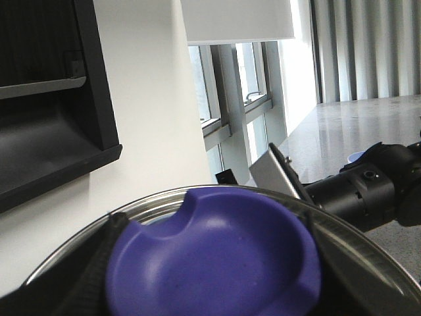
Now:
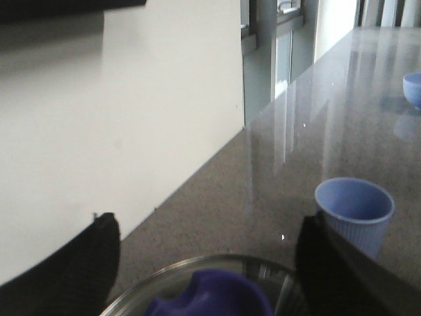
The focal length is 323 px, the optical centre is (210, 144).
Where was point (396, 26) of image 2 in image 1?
[354, 99]
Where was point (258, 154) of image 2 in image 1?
hidden
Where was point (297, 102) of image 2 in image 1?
hidden
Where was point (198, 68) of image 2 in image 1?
[169, 179]
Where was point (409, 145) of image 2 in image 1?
hidden
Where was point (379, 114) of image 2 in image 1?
hidden
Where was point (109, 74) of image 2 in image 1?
[95, 204]
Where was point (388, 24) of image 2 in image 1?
[346, 99]
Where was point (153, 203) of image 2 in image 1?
hidden
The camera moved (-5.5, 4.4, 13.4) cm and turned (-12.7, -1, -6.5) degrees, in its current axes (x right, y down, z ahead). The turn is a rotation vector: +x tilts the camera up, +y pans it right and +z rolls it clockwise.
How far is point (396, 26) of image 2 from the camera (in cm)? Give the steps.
Match in image 1: (354, 99)
Lens distortion: small
Without the rotation = (354, 99) rotated by (12.7, 1, 6.5) degrees = (377, 40)
Parallax in x = 377 − 396 = -19 px
Pixels from centre = 377 − 210 = 167 px
Depth = (focal length × move right − pixels from centre × move ahead) ÷ parallax = (323 × (-5.5) − 167 × 13.4) ÷ (-19) = (-1776.5 − 2237.8) ÷ (-19) = -4014.3 ÷ (-19) = 211.3 cm
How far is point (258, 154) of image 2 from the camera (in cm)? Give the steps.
Match in image 1: hidden, so can't triangulate
Estimated depth ≈ 68.3 cm
